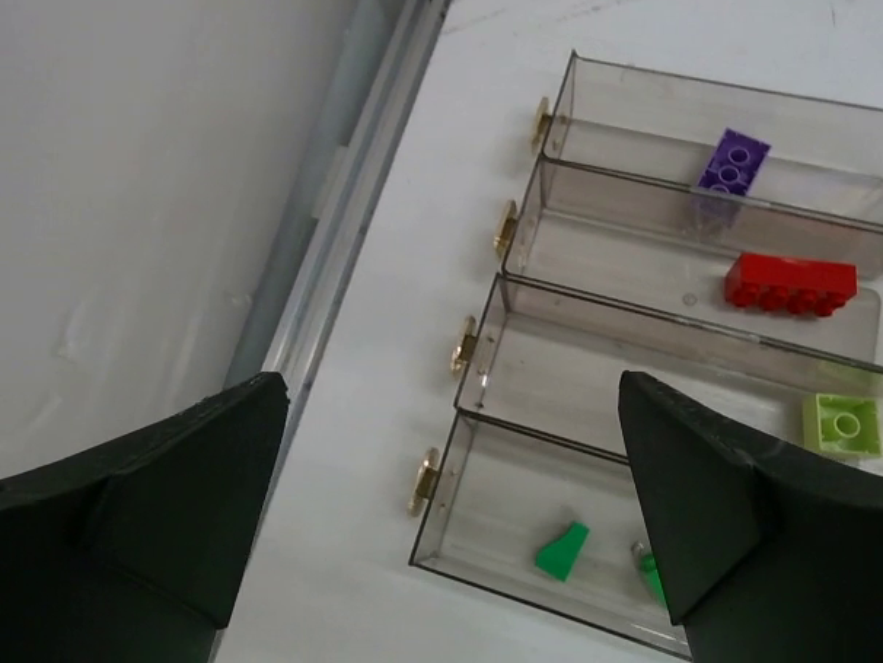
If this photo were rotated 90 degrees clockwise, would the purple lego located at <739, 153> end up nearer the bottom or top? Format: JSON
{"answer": "bottom"}

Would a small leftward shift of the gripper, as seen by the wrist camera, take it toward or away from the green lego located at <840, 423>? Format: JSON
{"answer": "away from"}

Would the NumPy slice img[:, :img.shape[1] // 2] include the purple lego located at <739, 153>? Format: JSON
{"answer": "no"}

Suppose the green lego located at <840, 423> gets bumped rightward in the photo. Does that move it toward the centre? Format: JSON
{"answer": "no"}

